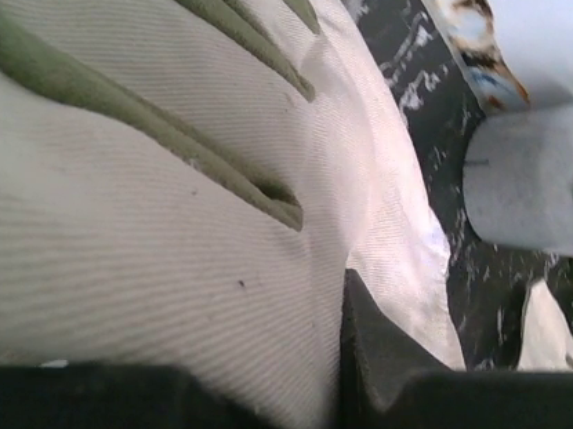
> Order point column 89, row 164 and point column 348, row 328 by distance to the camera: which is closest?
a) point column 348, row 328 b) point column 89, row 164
b) point column 89, row 164
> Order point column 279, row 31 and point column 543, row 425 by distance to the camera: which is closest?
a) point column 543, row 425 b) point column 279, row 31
a) point column 543, row 425
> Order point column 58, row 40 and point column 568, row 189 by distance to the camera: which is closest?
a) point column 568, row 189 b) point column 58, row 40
b) point column 58, row 40
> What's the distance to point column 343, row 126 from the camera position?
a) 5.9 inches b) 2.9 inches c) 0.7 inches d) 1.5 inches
a) 5.9 inches
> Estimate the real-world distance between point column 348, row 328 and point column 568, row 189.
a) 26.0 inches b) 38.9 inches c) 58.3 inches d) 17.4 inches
d) 17.4 inches
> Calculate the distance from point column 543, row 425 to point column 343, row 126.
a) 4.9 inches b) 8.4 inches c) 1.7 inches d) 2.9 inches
a) 4.9 inches
